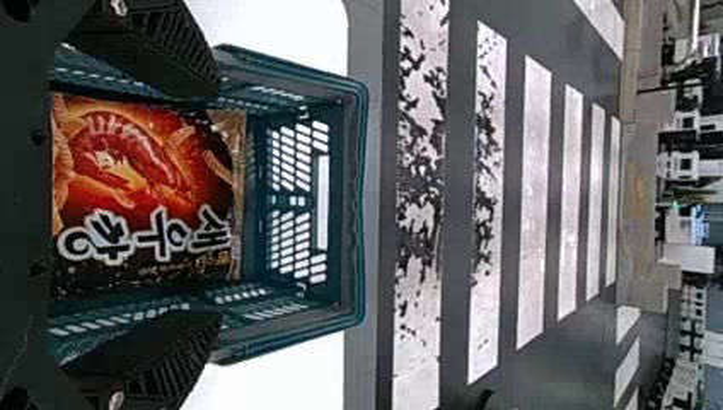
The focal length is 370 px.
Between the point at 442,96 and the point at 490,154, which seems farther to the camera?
the point at 490,154

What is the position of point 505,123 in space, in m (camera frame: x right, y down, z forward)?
(0.999, -0.551, 2.560)

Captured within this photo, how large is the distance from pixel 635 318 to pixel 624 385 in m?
1.16

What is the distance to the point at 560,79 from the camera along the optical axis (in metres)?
3.30

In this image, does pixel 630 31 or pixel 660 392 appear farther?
pixel 660 392

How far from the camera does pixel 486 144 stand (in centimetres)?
237.2

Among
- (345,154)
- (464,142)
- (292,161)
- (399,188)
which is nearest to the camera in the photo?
(345,154)

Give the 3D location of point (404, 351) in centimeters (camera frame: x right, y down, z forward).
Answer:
(21.6, 73.7, 184.0)

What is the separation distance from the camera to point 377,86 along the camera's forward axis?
5.381 ft

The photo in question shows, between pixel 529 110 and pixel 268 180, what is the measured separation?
2888mm

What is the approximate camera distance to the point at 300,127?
366mm

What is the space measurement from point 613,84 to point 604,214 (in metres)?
1.69

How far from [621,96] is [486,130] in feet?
13.09

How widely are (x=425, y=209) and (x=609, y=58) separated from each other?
4224 millimetres

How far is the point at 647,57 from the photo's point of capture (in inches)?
225.01

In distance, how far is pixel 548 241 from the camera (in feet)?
10.60

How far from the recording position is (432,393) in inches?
79.72

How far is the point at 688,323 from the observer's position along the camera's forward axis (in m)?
10.77

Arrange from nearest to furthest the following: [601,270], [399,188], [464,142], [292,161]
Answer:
[292,161] < [399,188] < [464,142] < [601,270]

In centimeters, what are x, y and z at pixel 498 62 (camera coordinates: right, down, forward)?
(91.6, -94.2, 246.0)

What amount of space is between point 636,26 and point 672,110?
126.2 cm

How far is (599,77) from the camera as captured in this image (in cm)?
424.4
